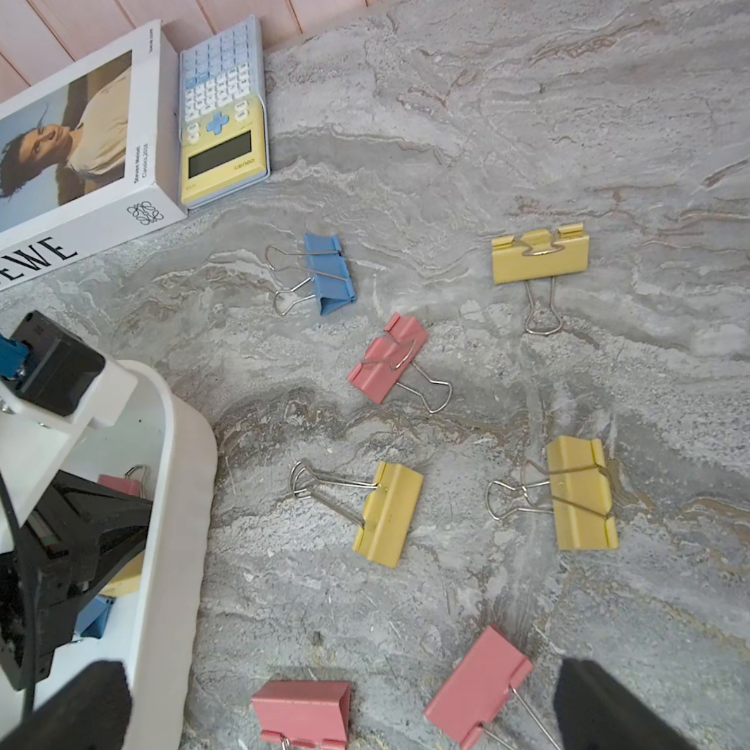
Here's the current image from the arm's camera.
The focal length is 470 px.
### whats the distance gripper tips -> the yellow binder clip at (389, 507)
16.1 cm

### Is the target, the pink binder clip at (393, 349), left or right of where the fingers are?
Right

### Along the approach axis, how far is the pink binder clip at (393, 349) ahead of the jaws?
20.3 cm

